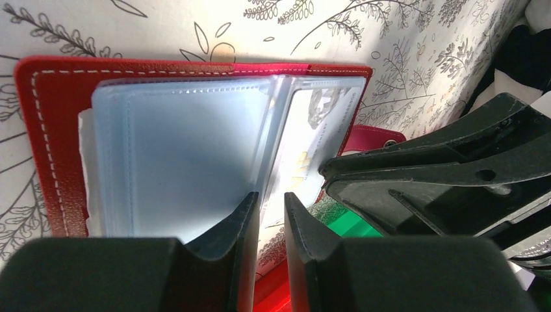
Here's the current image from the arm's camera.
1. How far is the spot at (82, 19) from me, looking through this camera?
Somewhere near 68mm.
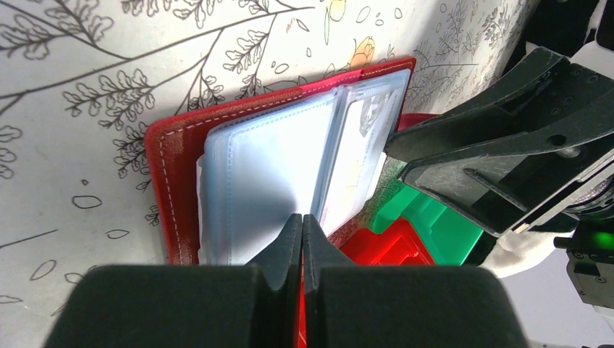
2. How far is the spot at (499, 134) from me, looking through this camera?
Somewhere near 209mm.
